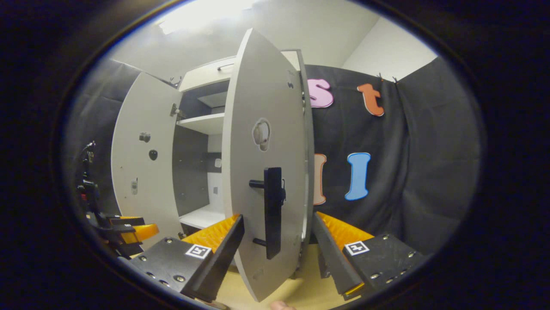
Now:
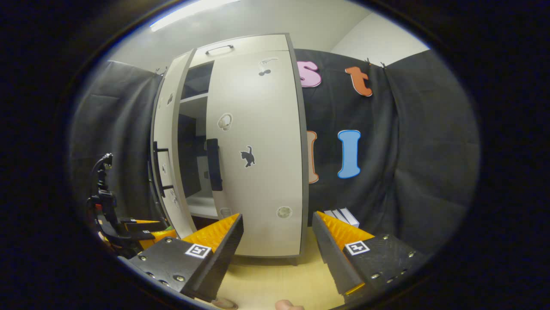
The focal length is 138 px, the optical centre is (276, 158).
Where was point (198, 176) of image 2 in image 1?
[207, 191]
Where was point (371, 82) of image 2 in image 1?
[383, 99]
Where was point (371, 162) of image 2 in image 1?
[379, 184]
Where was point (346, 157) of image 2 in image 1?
[354, 179]
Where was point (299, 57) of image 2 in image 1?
[310, 74]
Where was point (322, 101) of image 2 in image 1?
[333, 123]
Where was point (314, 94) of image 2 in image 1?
[325, 115]
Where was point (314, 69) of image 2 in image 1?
[326, 87]
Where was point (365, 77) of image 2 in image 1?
[377, 95]
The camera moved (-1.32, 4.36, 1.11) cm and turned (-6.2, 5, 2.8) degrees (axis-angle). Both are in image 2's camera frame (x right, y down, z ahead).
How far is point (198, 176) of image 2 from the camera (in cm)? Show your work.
Match in image 1: (207, 191)
Lens distortion: too large to triangulate
Depth ≈ 65.5 cm
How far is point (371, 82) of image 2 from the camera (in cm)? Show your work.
Match in image 1: (383, 99)
Lens distortion: too large to triangulate
Depth ≈ 58.7 cm
